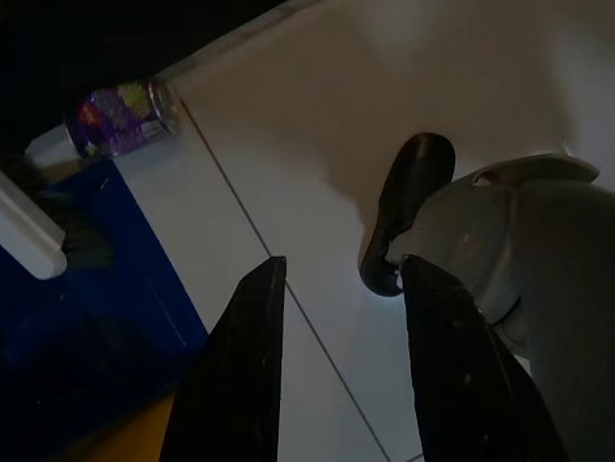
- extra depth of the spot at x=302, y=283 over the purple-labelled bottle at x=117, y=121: 11.7 centimetres
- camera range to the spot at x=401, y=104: 59.5 centimetres
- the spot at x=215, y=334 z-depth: 8.5 centimetres
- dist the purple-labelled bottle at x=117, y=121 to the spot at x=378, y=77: 28.0 centimetres
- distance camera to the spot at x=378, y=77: 58.7 centimetres
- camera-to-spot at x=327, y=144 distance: 60.5 centimetres
